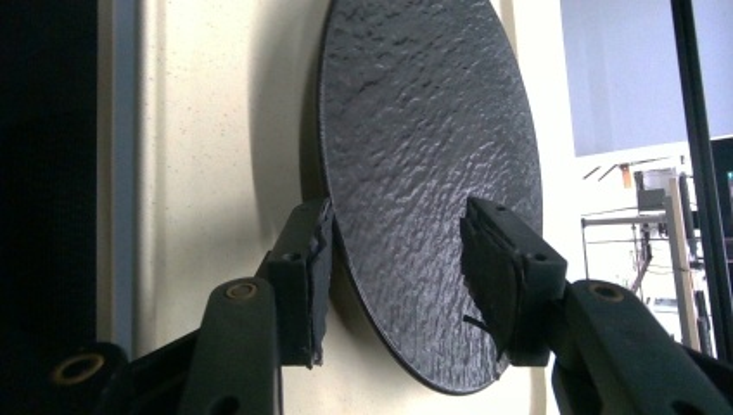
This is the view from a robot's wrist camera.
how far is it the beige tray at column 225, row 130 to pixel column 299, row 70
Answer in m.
roughly 0.041 m
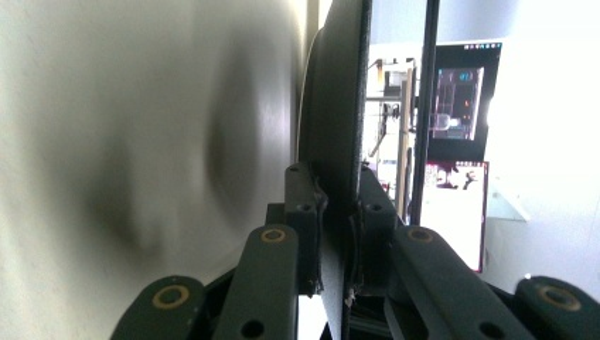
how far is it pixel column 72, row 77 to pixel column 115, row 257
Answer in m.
roughly 0.056 m
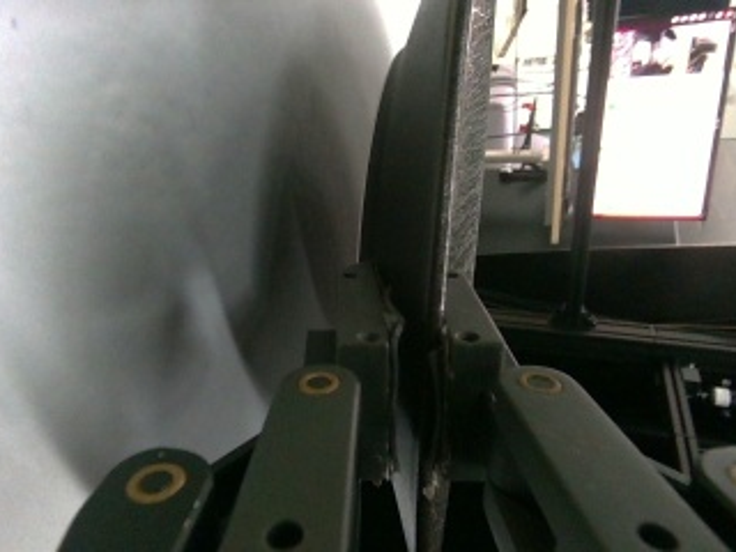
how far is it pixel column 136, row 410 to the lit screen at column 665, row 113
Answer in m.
roughly 1.962 m
